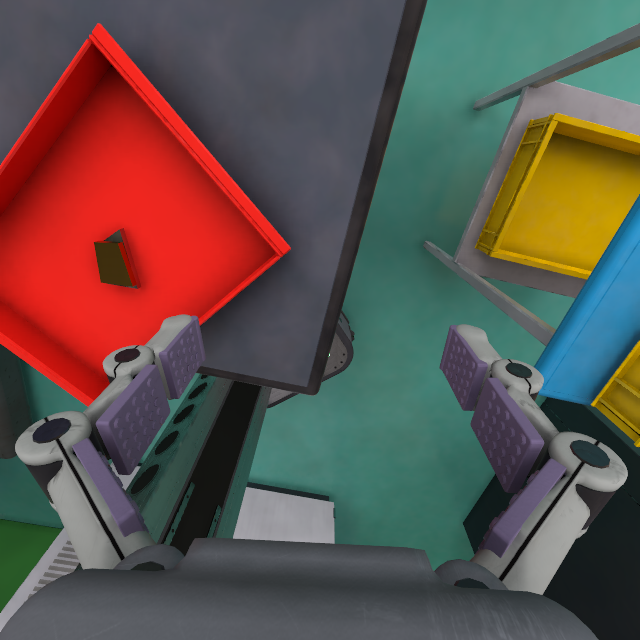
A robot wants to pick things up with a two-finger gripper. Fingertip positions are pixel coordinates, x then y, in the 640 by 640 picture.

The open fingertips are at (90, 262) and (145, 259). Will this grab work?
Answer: Yes

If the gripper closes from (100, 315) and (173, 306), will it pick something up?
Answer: No

